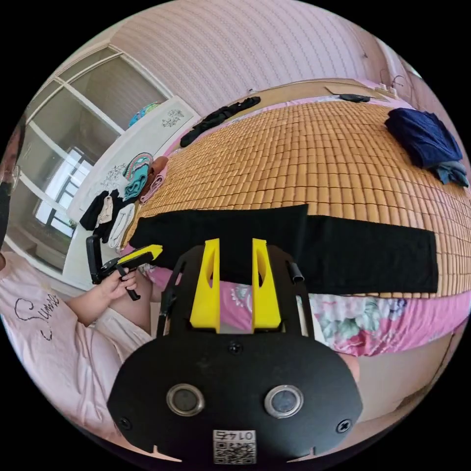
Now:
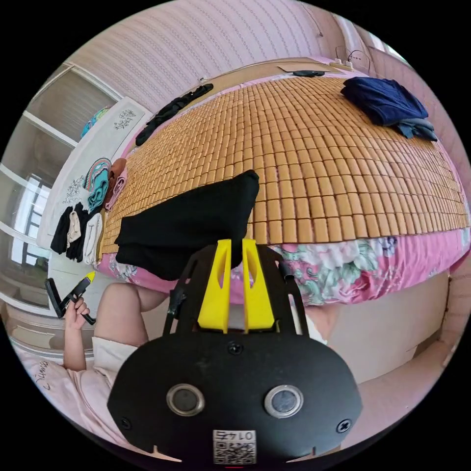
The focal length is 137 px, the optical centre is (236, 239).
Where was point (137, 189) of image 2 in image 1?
[172, 191]
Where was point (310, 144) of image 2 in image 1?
[345, 182]
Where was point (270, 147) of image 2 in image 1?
[304, 179]
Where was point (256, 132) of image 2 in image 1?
[293, 159]
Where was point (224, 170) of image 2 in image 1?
[255, 194]
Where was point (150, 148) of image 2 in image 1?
[192, 153]
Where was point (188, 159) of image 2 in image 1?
[224, 174]
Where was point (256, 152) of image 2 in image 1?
[289, 182]
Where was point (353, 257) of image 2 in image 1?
[357, 315]
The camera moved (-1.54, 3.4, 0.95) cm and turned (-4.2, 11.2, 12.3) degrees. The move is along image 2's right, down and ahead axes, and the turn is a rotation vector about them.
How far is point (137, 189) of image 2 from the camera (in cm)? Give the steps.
Match in image 1: (172, 191)
Lens distortion: too large to triangulate
Depth by eye ≈ 50.6 cm
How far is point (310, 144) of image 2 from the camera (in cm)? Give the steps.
Match in image 1: (345, 182)
Lens distortion: too large to triangulate
Depth by eye ≈ 23.2 cm
